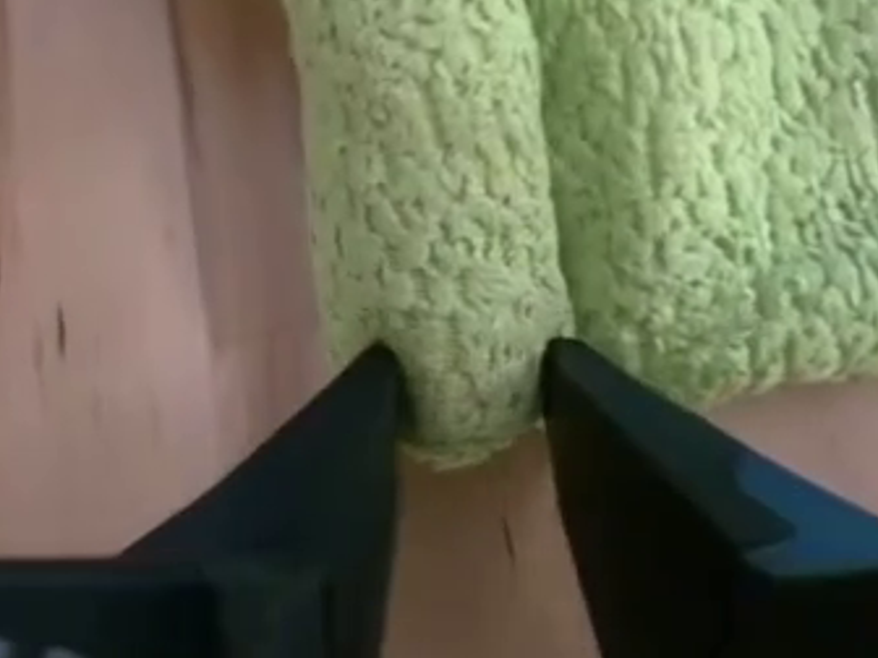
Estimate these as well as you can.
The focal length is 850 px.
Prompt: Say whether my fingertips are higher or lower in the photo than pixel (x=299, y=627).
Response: higher

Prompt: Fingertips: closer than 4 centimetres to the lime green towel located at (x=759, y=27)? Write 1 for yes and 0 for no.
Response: 0

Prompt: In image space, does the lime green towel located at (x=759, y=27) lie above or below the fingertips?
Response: above

